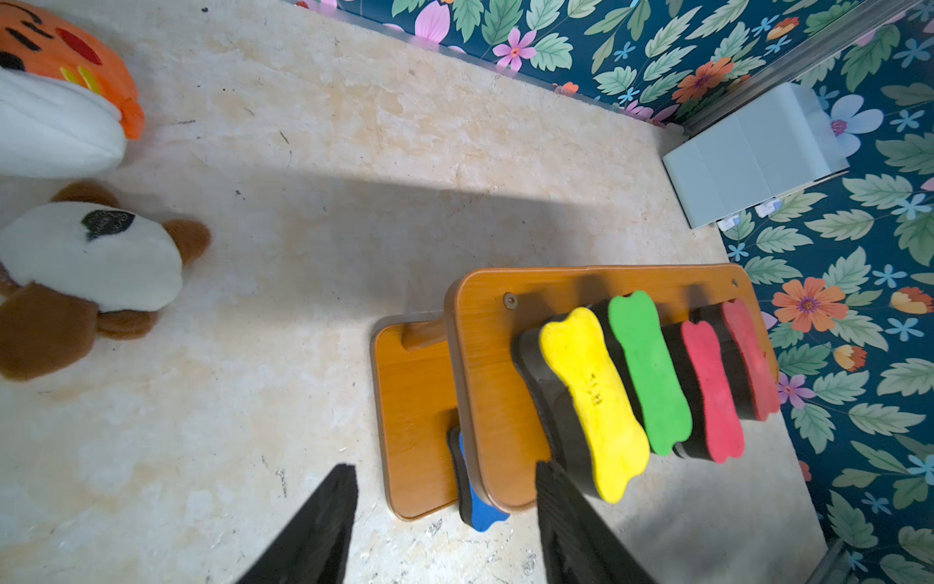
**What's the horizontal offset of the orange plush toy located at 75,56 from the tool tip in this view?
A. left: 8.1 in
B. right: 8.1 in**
A

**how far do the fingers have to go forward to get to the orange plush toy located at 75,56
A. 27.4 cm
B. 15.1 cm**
B

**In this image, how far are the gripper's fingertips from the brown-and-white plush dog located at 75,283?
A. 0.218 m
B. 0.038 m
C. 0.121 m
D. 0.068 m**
A

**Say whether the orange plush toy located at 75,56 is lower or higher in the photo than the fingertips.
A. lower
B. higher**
B

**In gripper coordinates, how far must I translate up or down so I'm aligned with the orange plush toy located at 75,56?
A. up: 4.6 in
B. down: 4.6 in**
A

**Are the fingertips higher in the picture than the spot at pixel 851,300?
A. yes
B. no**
B

